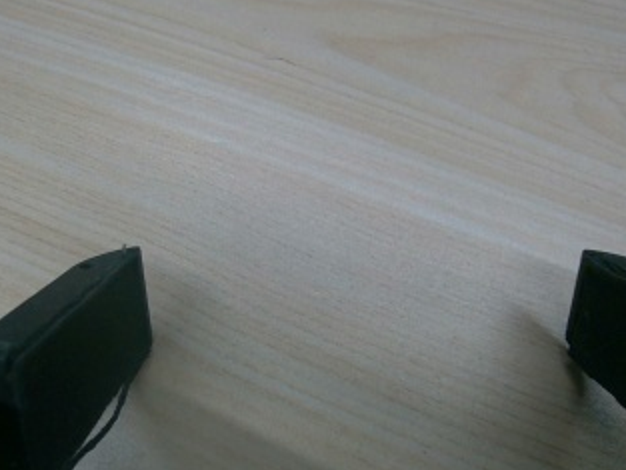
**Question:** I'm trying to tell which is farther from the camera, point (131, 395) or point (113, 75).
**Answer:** point (113, 75)

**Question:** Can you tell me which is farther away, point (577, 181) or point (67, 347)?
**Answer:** point (577, 181)

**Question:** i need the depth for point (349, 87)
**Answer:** 0.133 m

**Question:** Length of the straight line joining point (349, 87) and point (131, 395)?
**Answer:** 0.102 m

